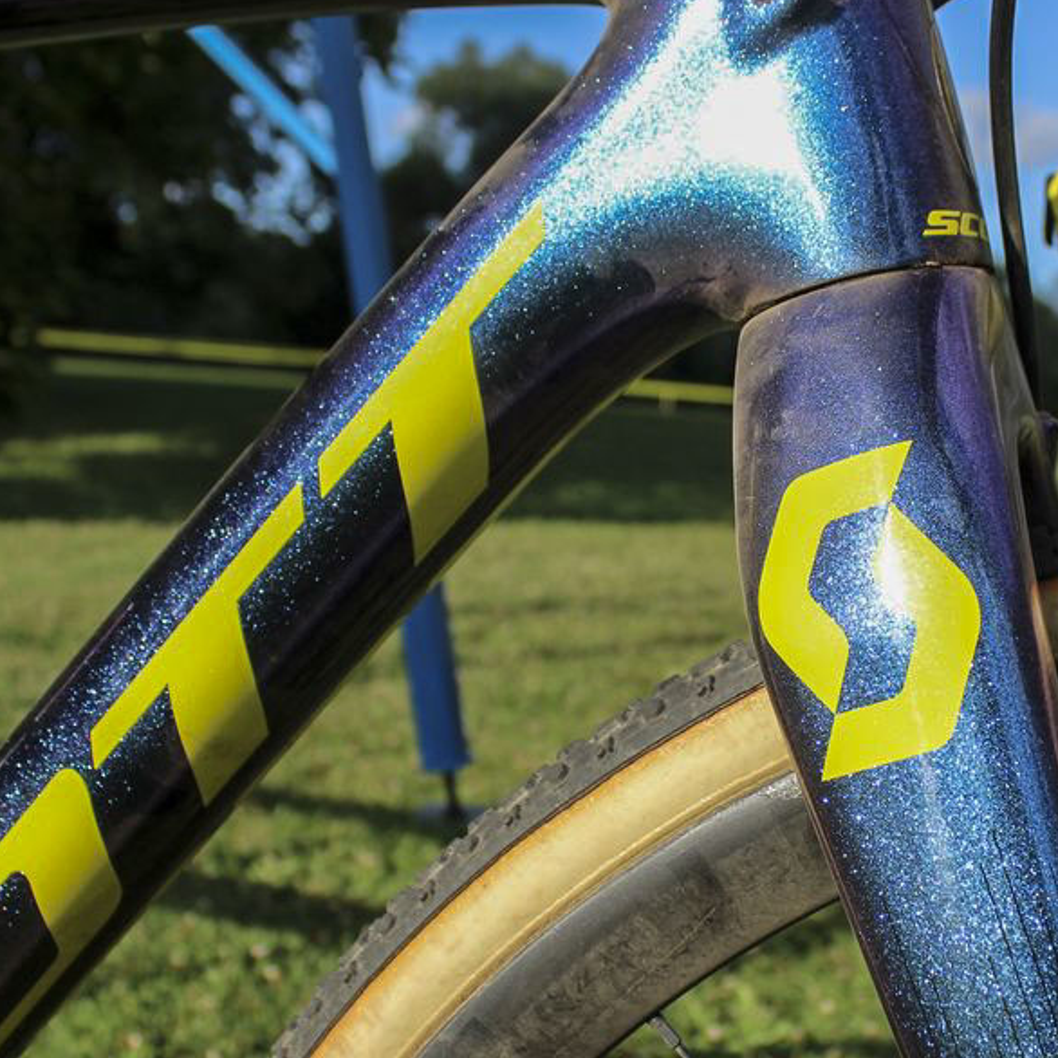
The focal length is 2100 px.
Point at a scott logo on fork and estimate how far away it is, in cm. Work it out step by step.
Position in the image: (901, 594)
Edges: (833, 463), (907, 757)
Span in the image = √((907 − 833)² + (757 − 463)²) = 303 px
Real span ≈ 6.1 cm
Distance from the camera = focal length × real span / span in the image = 2100 × 6.1 / 303 = 42.3 cm
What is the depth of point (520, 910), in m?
0.486
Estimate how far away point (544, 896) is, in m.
0.484
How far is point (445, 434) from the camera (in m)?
0.470
